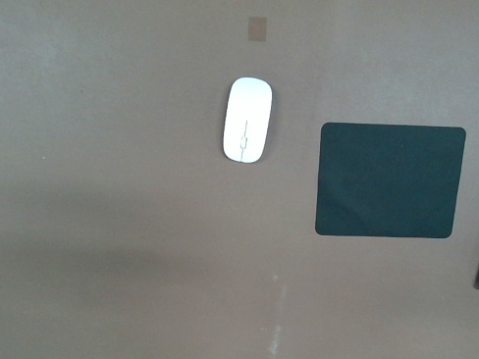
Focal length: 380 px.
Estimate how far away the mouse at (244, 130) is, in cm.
50.4
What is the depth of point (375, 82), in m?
0.522
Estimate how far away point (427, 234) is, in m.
0.572
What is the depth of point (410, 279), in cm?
58.8
